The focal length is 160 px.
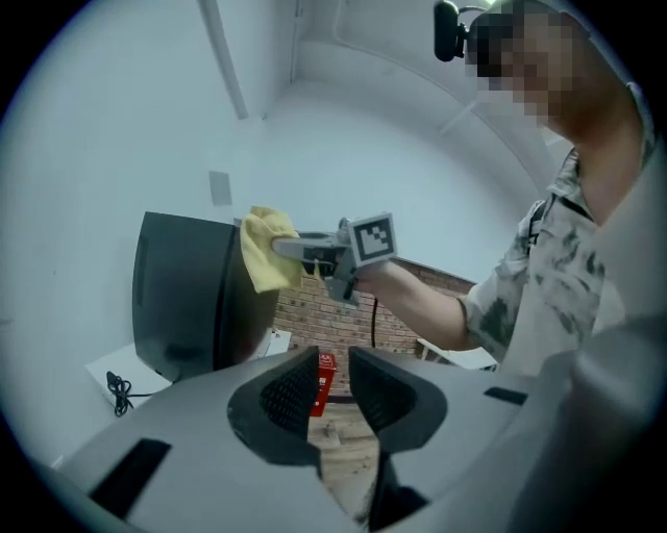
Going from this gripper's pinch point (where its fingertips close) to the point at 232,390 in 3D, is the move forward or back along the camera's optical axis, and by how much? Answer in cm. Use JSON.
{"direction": "back", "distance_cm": 6.3}

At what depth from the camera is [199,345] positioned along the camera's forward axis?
28.2cm

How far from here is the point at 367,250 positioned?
0.718 feet

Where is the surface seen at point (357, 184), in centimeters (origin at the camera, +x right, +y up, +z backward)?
(18.1, 63.3, -110.5)

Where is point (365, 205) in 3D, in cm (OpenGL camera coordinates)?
(23.2, 46.8, -111.8)

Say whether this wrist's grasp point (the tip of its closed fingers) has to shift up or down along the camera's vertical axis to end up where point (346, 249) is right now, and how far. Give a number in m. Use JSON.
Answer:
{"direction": "up", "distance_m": 0.080}

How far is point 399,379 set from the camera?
6.1 centimetres

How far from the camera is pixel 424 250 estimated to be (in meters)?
1.240

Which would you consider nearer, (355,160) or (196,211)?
(196,211)

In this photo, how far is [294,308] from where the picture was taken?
1.188 meters

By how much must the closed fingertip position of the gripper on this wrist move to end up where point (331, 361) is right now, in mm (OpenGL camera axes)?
(-25, -671, -994)

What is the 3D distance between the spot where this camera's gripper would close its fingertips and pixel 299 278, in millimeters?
182

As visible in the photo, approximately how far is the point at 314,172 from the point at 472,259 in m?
1.783

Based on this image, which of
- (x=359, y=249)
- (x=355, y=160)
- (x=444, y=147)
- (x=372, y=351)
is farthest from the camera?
(x=444, y=147)

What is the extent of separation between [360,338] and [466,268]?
131.2 centimetres

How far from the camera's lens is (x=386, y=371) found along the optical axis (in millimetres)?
71

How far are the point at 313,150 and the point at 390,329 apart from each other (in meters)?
1.643

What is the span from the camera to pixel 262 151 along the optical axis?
97.1 cm

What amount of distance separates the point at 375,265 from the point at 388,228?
0.219ft

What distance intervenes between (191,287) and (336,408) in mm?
1556

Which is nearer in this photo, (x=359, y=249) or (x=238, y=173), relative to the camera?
(x=359, y=249)

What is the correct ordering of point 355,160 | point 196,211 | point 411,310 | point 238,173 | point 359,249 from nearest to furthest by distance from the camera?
point 359,249 → point 411,310 → point 196,211 → point 238,173 → point 355,160

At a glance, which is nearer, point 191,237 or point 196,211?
point 191,237

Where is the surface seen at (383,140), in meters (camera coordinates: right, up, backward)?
(0.438, 1.152, -1.148)

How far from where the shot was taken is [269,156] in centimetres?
98.2

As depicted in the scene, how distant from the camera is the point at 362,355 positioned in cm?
9.4

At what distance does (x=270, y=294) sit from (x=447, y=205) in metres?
1.684
